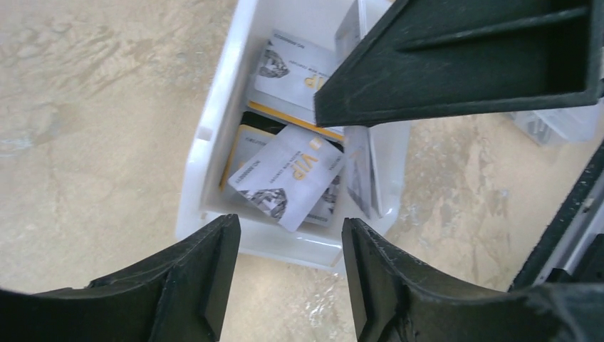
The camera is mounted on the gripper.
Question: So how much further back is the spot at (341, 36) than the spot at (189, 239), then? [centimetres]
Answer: 2.9 centimetres.

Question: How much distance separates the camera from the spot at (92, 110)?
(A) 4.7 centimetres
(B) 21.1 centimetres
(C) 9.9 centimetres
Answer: B

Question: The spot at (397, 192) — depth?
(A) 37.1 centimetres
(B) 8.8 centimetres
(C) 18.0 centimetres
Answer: C

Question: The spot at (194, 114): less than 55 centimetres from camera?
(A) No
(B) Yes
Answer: B

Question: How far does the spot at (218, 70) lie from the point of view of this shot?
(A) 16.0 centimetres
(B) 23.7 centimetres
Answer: A

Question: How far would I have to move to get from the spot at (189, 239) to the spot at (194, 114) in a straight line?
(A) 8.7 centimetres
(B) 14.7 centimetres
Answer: B

